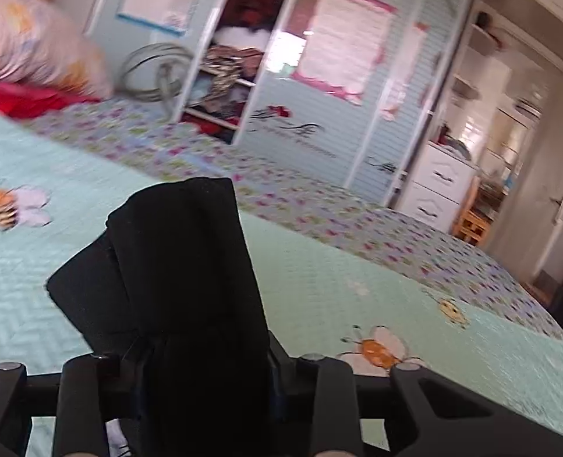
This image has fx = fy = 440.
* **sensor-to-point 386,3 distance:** 2.13 m.
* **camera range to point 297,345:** 0.50 m.
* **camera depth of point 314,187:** 1.39 m.
